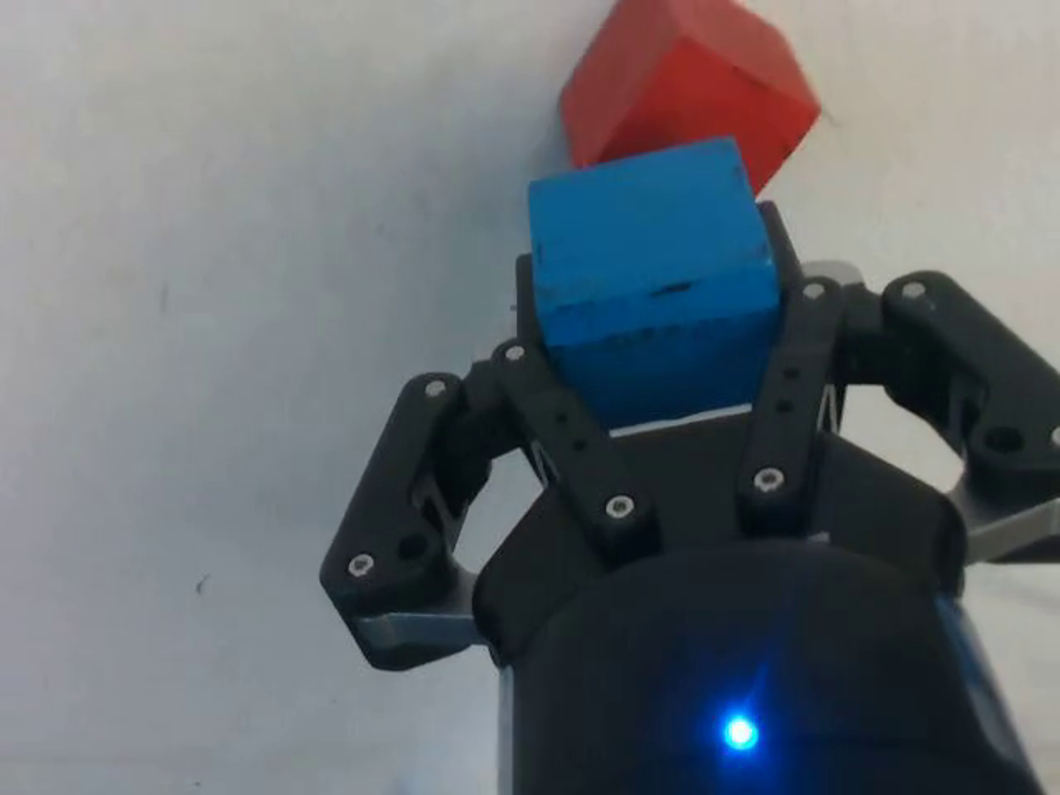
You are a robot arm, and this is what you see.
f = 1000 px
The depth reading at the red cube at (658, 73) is 10.1 inches.
